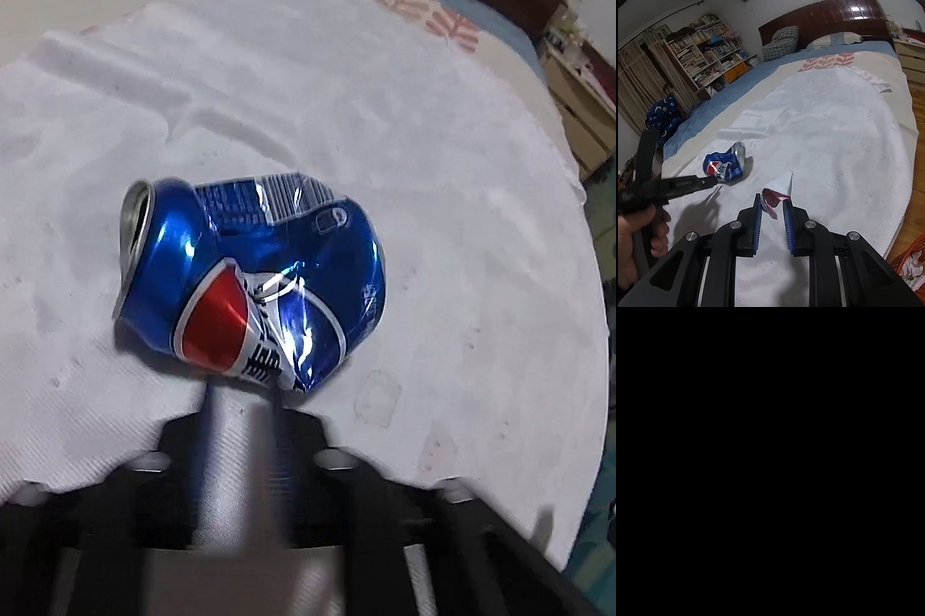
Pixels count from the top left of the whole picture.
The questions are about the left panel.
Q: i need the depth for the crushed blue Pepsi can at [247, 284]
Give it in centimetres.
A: Approximately 12.9 cm
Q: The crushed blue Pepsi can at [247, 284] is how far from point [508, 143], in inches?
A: Approximately 15.5 in
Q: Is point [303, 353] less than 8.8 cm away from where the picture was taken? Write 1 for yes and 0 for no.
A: 0
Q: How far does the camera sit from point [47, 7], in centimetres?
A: Approximately 25.6 cm
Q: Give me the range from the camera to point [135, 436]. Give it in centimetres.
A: Approximately 12.2 cm
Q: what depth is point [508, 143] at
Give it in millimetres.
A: Approximately 377 mm
